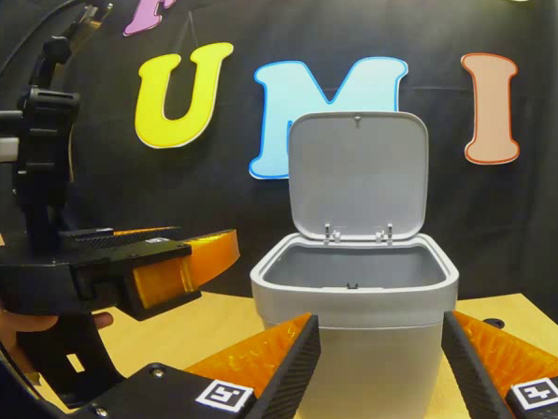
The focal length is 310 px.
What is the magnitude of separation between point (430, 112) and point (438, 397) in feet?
1.97

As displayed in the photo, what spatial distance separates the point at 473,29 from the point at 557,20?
0.939 ft

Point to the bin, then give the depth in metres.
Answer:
[354, 332], 0.225 metres

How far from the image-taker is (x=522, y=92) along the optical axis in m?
0.45

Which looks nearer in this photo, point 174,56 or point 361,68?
point 361,68

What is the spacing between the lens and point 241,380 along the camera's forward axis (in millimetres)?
93

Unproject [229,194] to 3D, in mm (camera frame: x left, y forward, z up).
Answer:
(116, 680, 38)

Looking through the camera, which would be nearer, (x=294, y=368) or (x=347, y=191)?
(x=294, y=368)

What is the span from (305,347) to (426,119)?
1.836 feet

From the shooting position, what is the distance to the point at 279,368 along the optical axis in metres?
0.10

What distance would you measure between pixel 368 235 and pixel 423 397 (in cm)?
25.4

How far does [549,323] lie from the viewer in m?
0.39

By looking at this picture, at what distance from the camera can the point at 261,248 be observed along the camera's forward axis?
69.3 centimetres

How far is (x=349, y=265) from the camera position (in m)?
0.41

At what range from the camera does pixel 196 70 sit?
25.96 inches

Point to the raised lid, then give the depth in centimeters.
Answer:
(357, 173), 37.3 centimeters

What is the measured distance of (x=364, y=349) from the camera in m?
0.23

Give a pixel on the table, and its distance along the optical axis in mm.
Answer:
[509, 311], 495 mm

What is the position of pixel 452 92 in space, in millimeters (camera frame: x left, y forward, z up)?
(-344, 492, 281)
